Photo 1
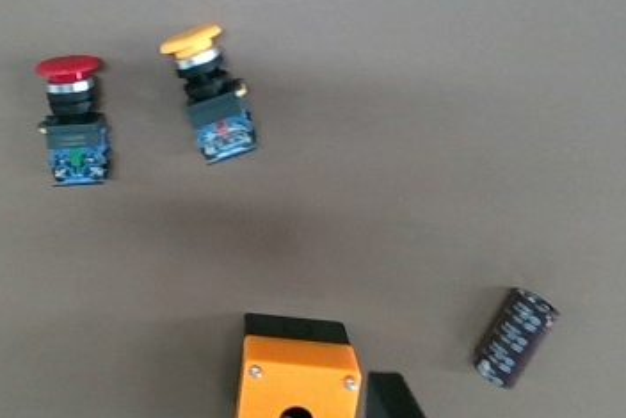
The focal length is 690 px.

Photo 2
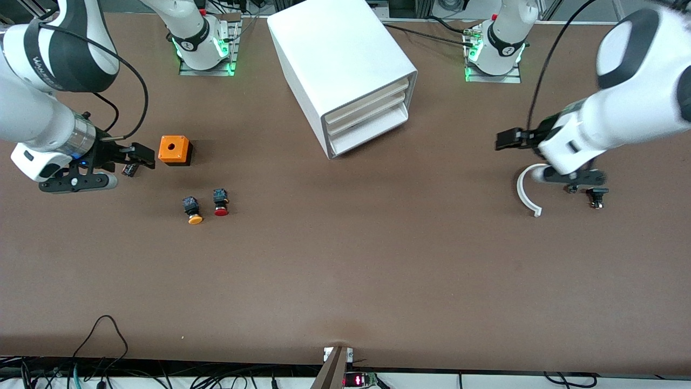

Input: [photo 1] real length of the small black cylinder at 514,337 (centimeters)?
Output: 6.5 cm
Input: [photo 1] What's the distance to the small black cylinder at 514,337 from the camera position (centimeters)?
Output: 45.3 cm
